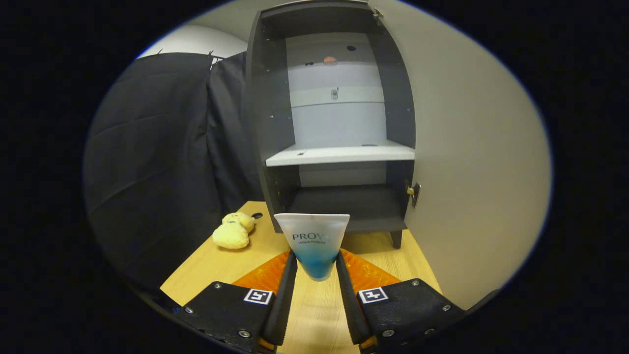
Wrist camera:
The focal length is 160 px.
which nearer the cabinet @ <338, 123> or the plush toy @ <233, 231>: The plush toy
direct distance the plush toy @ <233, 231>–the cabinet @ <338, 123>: 55 cm
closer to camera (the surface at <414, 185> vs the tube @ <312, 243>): The tube @ <312, 243>
